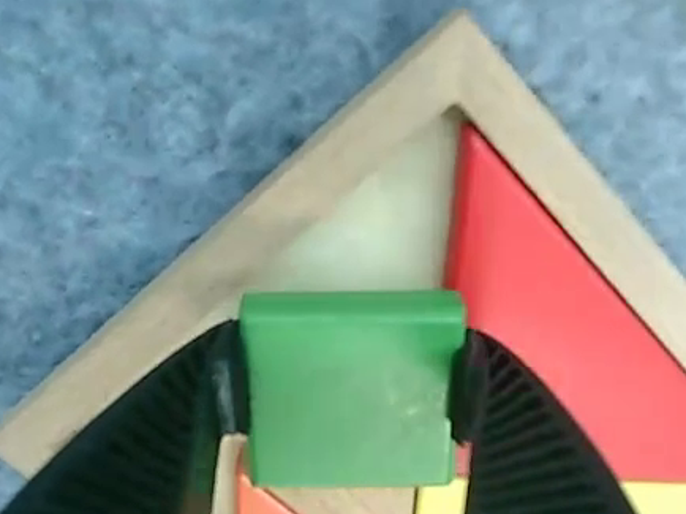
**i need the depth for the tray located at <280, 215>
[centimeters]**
12.0 cm, roughly.

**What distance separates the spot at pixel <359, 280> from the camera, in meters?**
It's roughly 0.131 m from the lens.

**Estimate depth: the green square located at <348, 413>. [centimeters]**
It's 12.3 cm away.

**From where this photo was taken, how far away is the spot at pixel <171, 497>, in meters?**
It's 0.086 m away.

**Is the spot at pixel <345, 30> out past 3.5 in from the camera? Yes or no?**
Yes

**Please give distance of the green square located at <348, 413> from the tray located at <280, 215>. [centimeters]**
Looks like 3.6 cm.

